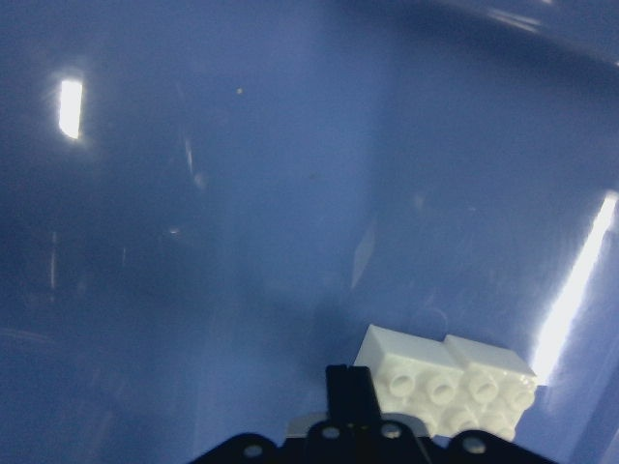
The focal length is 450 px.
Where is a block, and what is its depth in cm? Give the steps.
Location: (458, 384)
Opposite edges: (437, 434), (450, 335)
Size in pixels = sqrt((450 - 437)**2 + (434 - 335)**2) = 100 px
Real size ~ 3.6 cm
Distance from the camera = focal length * real size / size in pixels = 450 * 3.6 / 100 = 16.2 cm
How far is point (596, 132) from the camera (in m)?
0.160
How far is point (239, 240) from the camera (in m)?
0.150
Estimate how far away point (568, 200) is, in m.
0.167
